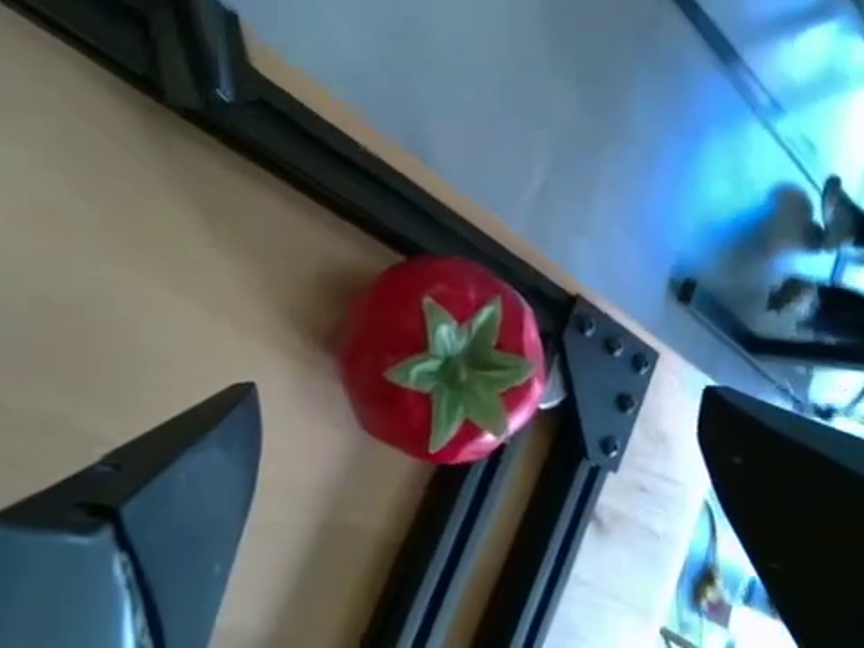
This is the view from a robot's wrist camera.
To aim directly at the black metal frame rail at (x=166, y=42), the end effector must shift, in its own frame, up.
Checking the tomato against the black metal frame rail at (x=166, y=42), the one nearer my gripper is the tomato.
